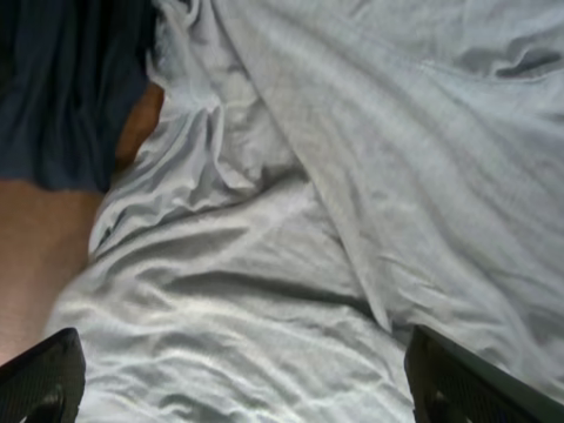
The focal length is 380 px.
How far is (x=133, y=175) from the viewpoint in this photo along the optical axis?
0.232m

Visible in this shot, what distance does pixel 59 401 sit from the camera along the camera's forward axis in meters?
0.080

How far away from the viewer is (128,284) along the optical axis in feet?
0.809

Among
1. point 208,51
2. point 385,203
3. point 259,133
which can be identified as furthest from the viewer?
point 385,203

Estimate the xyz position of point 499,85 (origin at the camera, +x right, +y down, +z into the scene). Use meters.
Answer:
(0.134, -0.078, 0.248)

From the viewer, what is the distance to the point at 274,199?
0.806 ft

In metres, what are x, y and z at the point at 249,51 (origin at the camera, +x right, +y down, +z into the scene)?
(-0.019, -0.093, 0.221)

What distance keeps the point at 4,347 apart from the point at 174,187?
16.9 cm

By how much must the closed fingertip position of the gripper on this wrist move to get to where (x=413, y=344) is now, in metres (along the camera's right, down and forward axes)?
(0.041, -0.001, 0.001)

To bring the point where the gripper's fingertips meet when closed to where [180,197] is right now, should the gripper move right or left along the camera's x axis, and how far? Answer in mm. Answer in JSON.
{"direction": "left", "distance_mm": 55}

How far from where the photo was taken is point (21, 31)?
16.9 centimetres

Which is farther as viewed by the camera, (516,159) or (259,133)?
(516,159)

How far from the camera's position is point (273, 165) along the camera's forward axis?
0.242 meters

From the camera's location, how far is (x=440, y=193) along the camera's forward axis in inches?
10.23

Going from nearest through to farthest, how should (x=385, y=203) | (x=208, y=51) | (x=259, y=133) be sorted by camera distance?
(x=208, y=51), (x=259, y=133), (x=385, y=203)

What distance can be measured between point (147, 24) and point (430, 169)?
190mm

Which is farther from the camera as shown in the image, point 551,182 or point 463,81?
point 551,182

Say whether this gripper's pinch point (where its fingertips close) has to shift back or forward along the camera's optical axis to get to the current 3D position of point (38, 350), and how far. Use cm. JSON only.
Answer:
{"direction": "back", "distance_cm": 2.1}

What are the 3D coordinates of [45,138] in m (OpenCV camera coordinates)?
(-0.128, -0.040, 0.195)

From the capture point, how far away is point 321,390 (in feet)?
0.932

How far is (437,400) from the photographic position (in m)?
0.085

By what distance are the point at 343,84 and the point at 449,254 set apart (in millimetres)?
136

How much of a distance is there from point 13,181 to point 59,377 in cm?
19.6

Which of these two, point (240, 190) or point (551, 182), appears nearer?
point (240, 190)

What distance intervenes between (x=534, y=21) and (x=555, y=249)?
0.150 m

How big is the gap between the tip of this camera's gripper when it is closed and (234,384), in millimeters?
204

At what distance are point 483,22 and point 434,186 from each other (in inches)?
3.95
